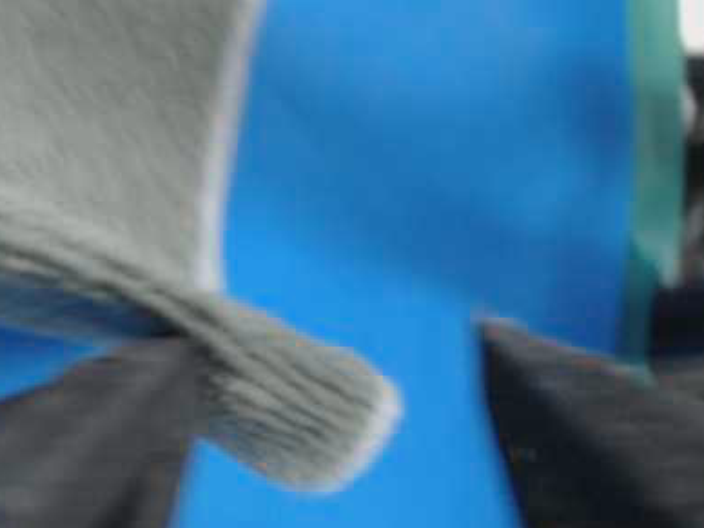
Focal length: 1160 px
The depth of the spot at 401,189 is 10.3 inches.
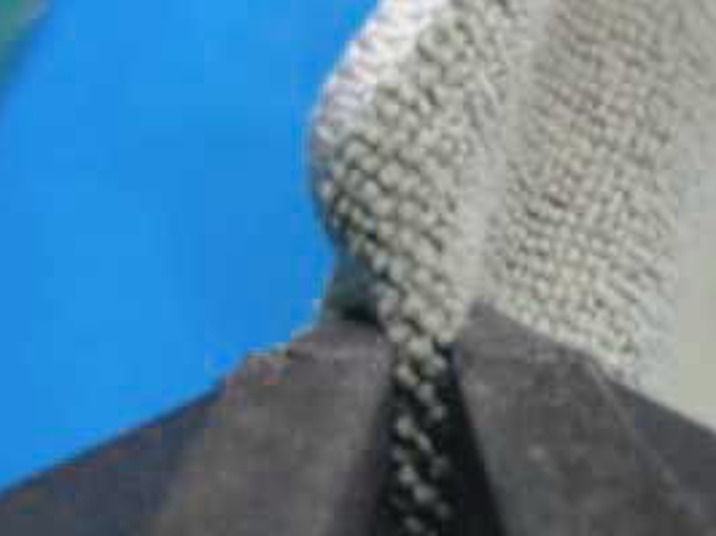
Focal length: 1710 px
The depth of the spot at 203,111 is 12.3 inches.
